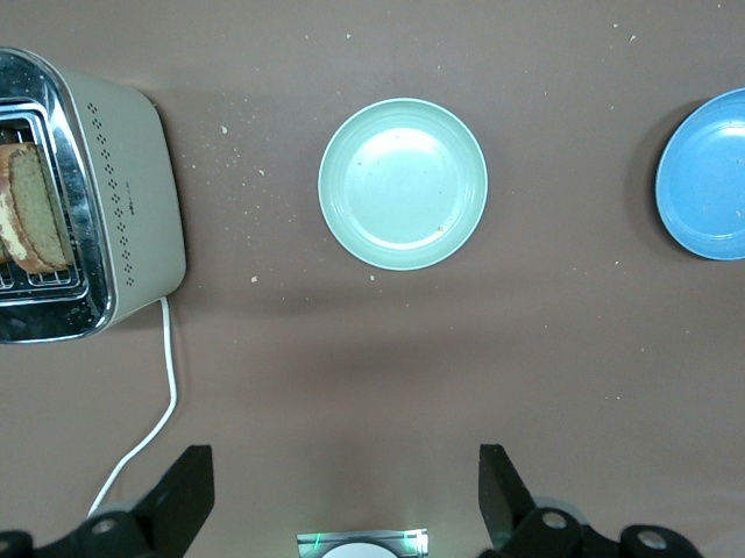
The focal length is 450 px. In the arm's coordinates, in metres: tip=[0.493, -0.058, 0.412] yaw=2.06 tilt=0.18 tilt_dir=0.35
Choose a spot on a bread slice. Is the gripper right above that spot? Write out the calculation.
Bread slice: pixel (29, 235)
Spot straight below the gripper: (375, 247)
Offset right in the picture ≈ -0.266 m
Offset up in the picture ≈ 0.052 m
Picture right, in the arm's axes = (cos(yaw), sin(yaw)) = (cos(2.06), sin(2.06)) = (-0.470, 0.883)
Picture up, in the arm's axes = (-sin(yaw), cos(yaw)) = (-0.883, -0.470)
Move = offset right × picture right + offset up × picture up = -0.266 × (-0.470, 0.883) + 0.052 × (-0.883, -0.470) = (0.079, -0.259) m
New position = tip + move = (0.493, -0.058) + (0.079, -0.259) = (0.572, -0.317) m
Length of the move = √(0.079² + (-0.259)²) = 0.271 m
Lined up (within 0.02 m)? 0.271 ≥ 0.02, so no
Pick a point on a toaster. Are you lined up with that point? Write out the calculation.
Toaster: pixel (97, 130)
Spot straight below the gripper: (375, 247)
Offset right in the picture ≈ -0.240 m
Offset up in the picture ≈ 0.135 m
Picture right, in the arm's axes = (cos(yaw), sin(yaw)) = (cos(2.06), sin(2.06)) = (-0.470, 0.883)
Picture up, in the arm's axes = (-sin(yaw), cos(yaw)) = (-0.883, -0.470)
Move = offset right × picture right + offset up × picture up = -0.240 × (-0.470, 0.883) + 0.135 × (-0.883, -0.470) = (-0.006, -0.275) m
New position = tip + move = (0.493, -0.058) + (-0.006, -0.275) = (0.487, -0.333) m
Length of the move = √((-0.006)² + (-0.275)²) = 0.275 m
Lined up (within 0.02 m)? 0.275 ≥ 0.02, so no
